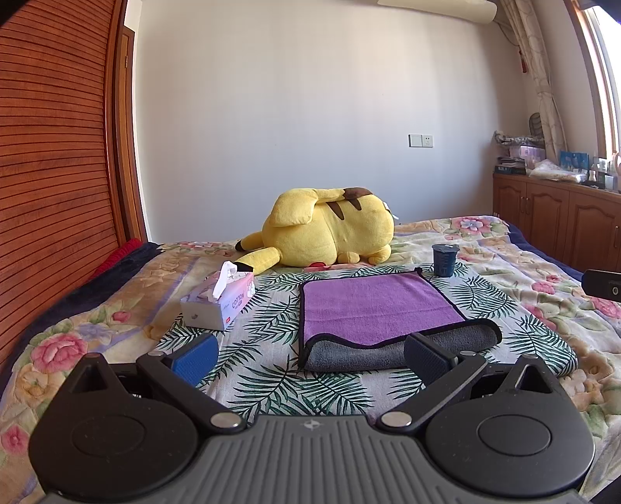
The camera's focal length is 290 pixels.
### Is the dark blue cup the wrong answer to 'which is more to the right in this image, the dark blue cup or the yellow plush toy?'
No.

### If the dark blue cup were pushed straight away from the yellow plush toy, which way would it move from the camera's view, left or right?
Right.

